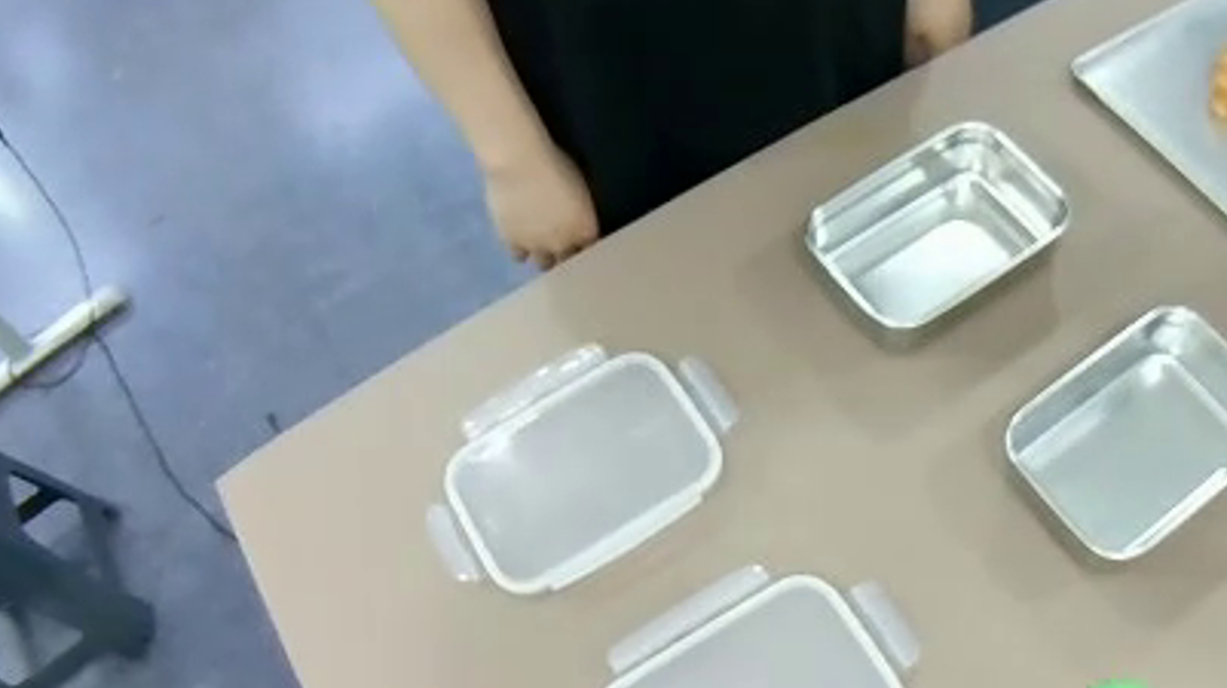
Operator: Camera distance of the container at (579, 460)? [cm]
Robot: 79.2 cm from the camera.
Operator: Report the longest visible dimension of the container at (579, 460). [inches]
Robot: Around 9.3 in, longest side.
